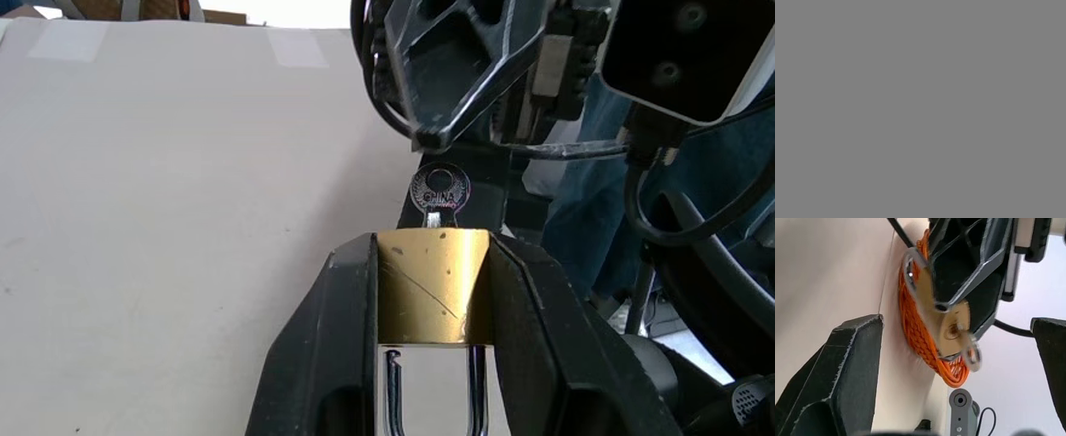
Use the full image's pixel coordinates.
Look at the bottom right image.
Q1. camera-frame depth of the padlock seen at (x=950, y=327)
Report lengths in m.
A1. 0.11m.

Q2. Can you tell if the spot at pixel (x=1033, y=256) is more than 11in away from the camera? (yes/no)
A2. No.

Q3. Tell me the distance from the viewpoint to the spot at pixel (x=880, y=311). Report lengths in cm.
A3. 37cm.

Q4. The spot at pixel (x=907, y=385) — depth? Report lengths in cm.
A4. 46cm.

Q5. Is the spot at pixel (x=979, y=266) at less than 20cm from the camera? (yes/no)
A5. Yes.

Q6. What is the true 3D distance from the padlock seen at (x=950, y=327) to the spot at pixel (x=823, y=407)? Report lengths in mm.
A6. 61mm.

